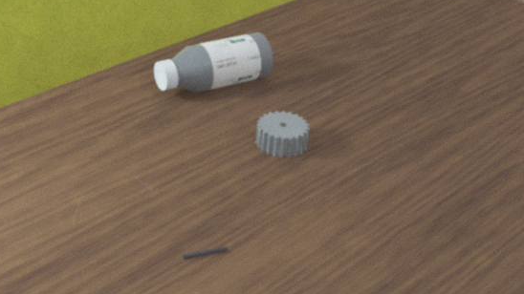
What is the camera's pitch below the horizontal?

34°

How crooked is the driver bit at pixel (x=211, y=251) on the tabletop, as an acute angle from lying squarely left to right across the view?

21°

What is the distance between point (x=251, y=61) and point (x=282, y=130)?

0.116 meters

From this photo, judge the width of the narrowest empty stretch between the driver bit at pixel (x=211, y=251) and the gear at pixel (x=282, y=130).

0.145 meters

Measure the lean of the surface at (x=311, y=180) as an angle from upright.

90°

